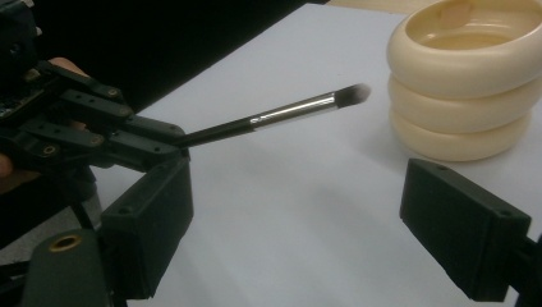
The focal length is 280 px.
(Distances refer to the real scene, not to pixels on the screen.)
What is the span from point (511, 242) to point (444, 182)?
20 millimetres

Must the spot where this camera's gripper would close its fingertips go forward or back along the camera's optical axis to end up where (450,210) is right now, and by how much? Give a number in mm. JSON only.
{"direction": "back", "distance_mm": 36}

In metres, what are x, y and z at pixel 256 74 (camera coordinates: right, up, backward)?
(-0.022, 0.122, -0.432)

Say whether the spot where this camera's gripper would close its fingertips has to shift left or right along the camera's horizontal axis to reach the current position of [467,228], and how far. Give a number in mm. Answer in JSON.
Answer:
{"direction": "right", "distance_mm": 42}

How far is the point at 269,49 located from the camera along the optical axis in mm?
476

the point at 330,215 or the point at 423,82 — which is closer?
the point at 423,82

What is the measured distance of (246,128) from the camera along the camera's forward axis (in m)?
0.138

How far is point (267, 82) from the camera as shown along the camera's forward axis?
1.335 feet

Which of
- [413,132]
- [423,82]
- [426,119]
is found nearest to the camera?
[423,82]

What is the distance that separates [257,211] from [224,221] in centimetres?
3.4

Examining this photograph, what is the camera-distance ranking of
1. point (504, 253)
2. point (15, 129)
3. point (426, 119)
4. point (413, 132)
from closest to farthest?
point (504, 253)
point (15, 129)
point (426, 119)
point (413, 132)

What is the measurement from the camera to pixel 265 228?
0.807 feet

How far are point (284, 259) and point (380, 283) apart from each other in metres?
0.072

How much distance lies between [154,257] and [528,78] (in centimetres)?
22.4

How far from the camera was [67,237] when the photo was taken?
61 millimetres

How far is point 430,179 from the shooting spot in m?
0.084

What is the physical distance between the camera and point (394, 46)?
0.676ft

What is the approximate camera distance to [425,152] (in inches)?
9.20

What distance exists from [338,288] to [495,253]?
0.148 meters

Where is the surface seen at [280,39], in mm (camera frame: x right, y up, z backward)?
(18, 202, -490)

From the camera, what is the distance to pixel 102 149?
0.158m

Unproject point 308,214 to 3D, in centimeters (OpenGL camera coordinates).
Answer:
(3.3, -5.3, -24.2)

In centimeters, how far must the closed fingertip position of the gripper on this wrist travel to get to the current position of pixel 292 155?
18.3

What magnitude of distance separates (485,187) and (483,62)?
99 mm

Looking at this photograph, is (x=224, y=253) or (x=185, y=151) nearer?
(x=185, y=151)

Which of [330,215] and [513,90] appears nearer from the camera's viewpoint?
[513,90]

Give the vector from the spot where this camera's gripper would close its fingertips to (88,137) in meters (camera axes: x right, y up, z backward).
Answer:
(-0.114, 0.016, -0.047)
